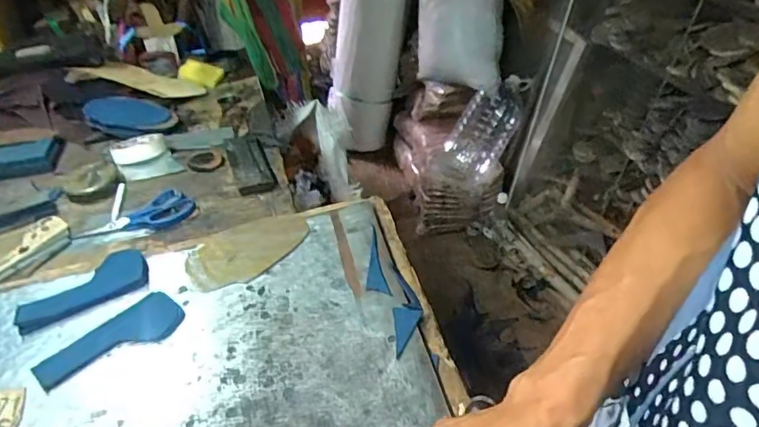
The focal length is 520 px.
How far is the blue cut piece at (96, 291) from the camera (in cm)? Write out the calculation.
Opposite edges: (14, 317), (147, 263)
True size ≈ 16.1 cm
Size in the image = √((147 - 14)² + (317 - 263)²) = 144 px
Distance from the camera = focal length · true size / size in the image = 520 · 16.1 / 144 = 58.1 cm
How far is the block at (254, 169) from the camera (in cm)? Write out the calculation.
Opposite edges: (241, 137), (260, 193)
True size ≈ 9.2 cm
Size in the image = √((260 - 241)² + (193 - 137)²) = 59 px
Distance from the camera = focal length · true size / size in the image = 520 · 9.2 / 59 = 81.1 cm
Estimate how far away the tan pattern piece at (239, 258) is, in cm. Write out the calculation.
Opposite edges: (185, 271), (309, 230)
True size ≈ 15.6 cm
Size in the image = √((309 - 185)² + (271 - 230)²) = 131 px
Distance from the camera = focal length · true size / size in the image = 520 · 15.6 / 131 = 61.9 cm
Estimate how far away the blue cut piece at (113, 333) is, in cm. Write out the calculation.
Opposite edges: (42, 388), (177, 303)
True size ≈ 16.2 cm
Size in the image = √((177 - 42)² + (388 - 303)²) = 160 px
Distance from the camera = focal length · true size / size in the image = 520 · 16.2 / 160 = 52.6 cm
